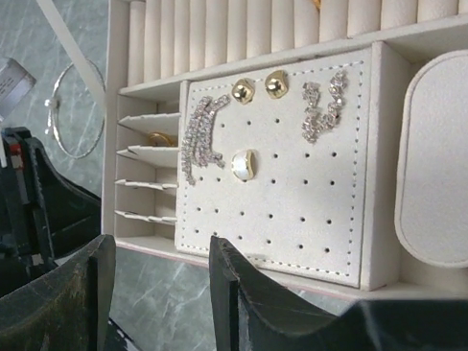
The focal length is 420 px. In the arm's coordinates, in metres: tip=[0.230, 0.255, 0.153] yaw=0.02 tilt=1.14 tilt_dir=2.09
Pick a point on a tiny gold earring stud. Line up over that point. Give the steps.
Tiny gold earring stud: pixel (276, 85)
Spot straight below the gripper: (268, 238)
Error right in the picture ≈ 0.005 m
Error up in the picture ≈ 0.072 m
Picture right, in the arm's axes = (cos(yaw), sin(yaw)) = (cos(0.02), sin(0.02)) = (1.000, 0.020)
Picture up, in the arm's axes = (-sin(yaw), cos(yaw)) = (-0.020, 1.000)
Move = error right * picture right + error up * picture up = 0.005 * (1.000, 0.020) + 0.072 * (-0.020, 1.000) = (0.004, 0.072) m
Goal = tip + move = (0.230, 0.255) + (0.004, 0.072) = (0.234, 0.327) m
Distance to move = sqrt(0.004^2 + 0.072^2) = 0.072 m
Lined up before the move (within 0.02 m)? 0.072 >= 0.02, so no
